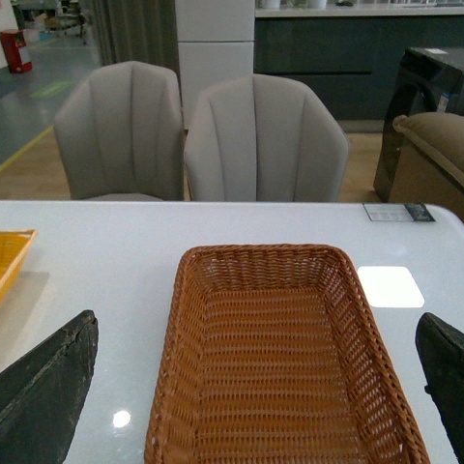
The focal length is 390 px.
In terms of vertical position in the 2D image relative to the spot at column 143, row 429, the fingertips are further up.
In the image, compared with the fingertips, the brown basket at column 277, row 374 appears lower.
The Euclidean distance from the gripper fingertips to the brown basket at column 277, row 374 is 388mm.
